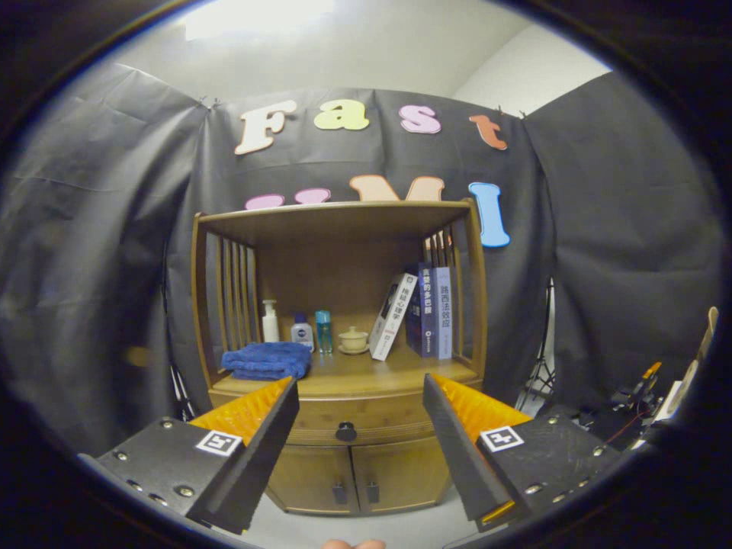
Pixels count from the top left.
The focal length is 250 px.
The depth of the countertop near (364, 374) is 50.1 centimetres.
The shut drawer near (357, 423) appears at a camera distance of 38.4 centimetres.
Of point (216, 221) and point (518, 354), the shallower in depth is point (216, 221).
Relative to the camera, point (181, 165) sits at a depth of 72.8 centimetres.
